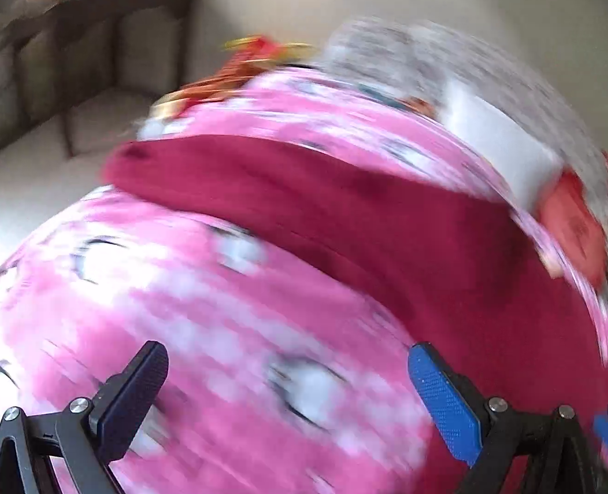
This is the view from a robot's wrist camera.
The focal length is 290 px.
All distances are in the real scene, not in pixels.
| range the point at <498, 263> to the point at <447, 465> | 179 mm |
| lens-to-point at <498, 263> distance | 221 mm |
| the point at <364, 332> / the point at <93, 70> distance | 2362 mm |
| extra camera distance the point at <411, 323> compared to the point at <447, 465> | 76 mm |
| farther object (the point at <93, 70> | the point at <412, 340>) | The point at <93, 70> |
